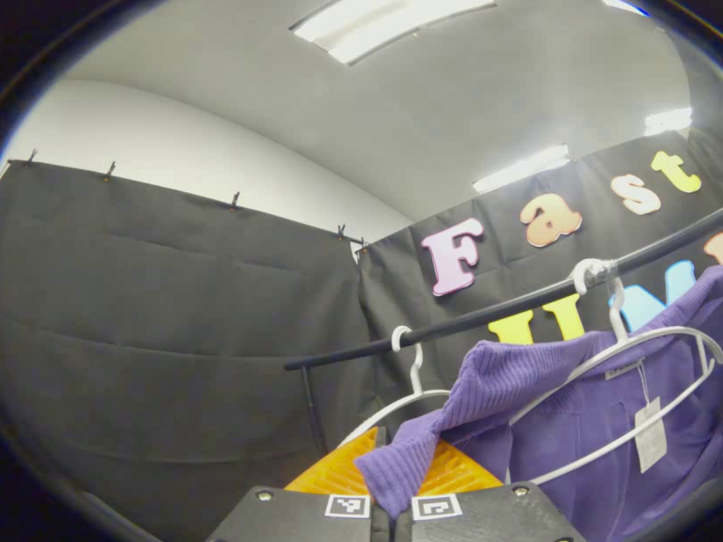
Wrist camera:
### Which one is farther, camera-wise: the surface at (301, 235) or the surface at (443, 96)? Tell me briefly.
The surface at (443, 96), by depth.

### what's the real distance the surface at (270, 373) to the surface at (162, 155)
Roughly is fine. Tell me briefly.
Roughly 1310 mm in a straight line.

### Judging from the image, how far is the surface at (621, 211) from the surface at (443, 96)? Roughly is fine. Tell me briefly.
About 1611 mm, straight-line.

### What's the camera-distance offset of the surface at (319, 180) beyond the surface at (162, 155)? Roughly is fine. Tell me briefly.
1013 mm.

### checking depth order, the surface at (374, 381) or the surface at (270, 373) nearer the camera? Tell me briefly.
The surface at (270, 373), by the look of it.

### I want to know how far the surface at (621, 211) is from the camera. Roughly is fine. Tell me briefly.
It's roughly 690 mm from the lens.

